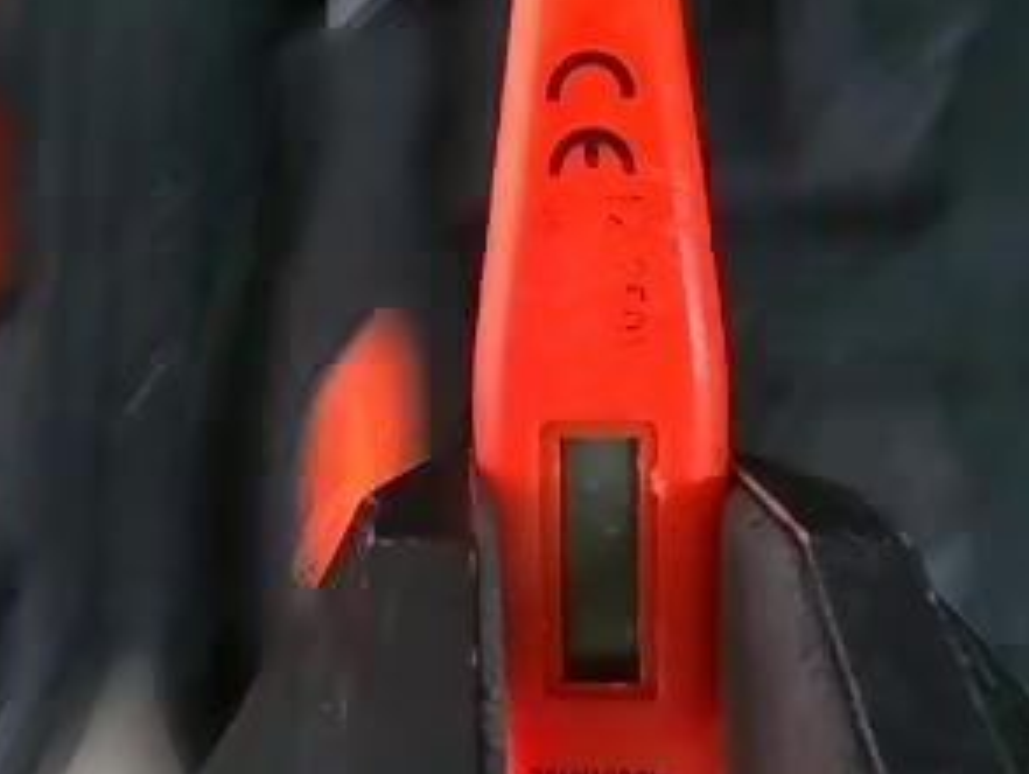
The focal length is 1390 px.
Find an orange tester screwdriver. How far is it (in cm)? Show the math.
Location: (600, 418)
Edge pixels: (477, 369), (722, 369)
Size in pixels = 722 - 477 = 245 px
Physical size ~ 1.6 cm
Depth = focal length * physical size / size in pixels = 1390 * 1.6 / 245 = 9.1 cm
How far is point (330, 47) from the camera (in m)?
0.156
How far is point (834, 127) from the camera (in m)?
0.157
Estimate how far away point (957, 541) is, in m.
0.162
